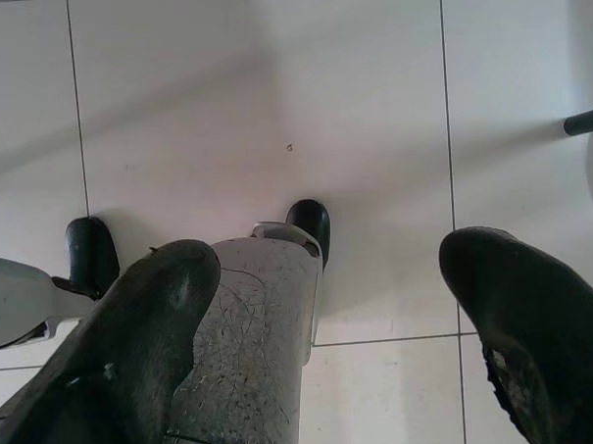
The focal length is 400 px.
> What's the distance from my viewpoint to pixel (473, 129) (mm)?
~603 millimetres.
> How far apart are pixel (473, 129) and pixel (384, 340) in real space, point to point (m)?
~0.357 metres.
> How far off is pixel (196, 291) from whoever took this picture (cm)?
~9.0 centimetres.
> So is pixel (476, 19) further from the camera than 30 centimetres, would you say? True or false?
True.
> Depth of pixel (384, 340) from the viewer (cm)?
~63.7 centimetres.
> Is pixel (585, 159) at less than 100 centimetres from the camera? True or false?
True.
